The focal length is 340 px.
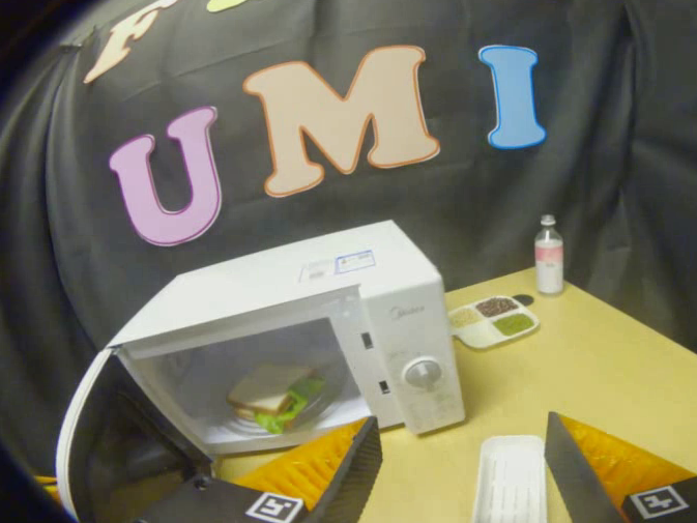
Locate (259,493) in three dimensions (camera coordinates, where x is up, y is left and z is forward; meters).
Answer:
(-0.072, 0.034, 0.071)

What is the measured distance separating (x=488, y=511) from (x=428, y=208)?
641 millimetres

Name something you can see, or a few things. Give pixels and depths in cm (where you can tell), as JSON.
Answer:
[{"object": "small bottle", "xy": [547, 256], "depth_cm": 59.8}, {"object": "empty white tray", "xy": [511, 488], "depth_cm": 25.0}, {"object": "sandwich", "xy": [269, 393], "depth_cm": 43.0}, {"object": "microwave", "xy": [376, 286], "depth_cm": 31.6}, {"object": "divided dish", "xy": [497, 318], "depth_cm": 59.1}, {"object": "open door", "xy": [126, 433]}]

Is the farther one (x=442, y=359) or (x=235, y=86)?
(x=235, y=86)

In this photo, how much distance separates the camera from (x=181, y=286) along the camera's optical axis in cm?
51.4

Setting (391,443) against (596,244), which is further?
(596,244)

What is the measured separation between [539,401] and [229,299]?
0.435m

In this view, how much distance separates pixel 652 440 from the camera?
209 millimetres

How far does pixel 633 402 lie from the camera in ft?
0.923

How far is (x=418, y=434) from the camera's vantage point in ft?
1.275

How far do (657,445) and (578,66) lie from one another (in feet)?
3.180

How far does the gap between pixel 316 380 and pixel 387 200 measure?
43.0 cm

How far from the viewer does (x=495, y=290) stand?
718mm

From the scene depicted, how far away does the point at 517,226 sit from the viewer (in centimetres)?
73.1

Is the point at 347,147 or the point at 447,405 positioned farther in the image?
the point at 347,147

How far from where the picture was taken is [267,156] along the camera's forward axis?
63.5cm

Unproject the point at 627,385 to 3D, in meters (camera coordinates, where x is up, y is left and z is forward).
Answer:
(-0.202, -0.378, 0.313)

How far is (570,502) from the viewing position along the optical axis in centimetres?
6.6
